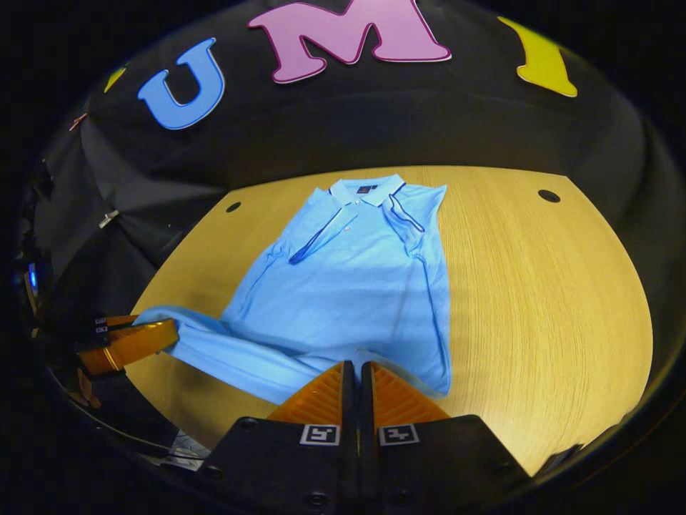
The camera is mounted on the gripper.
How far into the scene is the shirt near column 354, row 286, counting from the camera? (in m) Approximately 0.300 m
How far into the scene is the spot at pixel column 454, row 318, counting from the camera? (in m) Approximately 0.229 m
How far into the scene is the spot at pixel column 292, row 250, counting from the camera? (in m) Approximately 0.372 m
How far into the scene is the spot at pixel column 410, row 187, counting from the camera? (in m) Approximately 0.435 m
